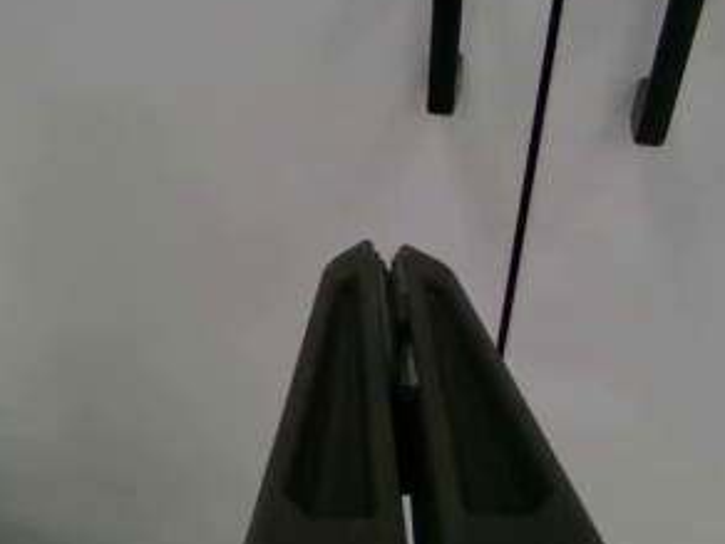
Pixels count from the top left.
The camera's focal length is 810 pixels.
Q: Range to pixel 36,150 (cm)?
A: 40.2
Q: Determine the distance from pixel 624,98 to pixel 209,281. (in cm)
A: 22.5
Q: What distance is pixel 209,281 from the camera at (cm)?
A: 43.2
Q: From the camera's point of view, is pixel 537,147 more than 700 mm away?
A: No.
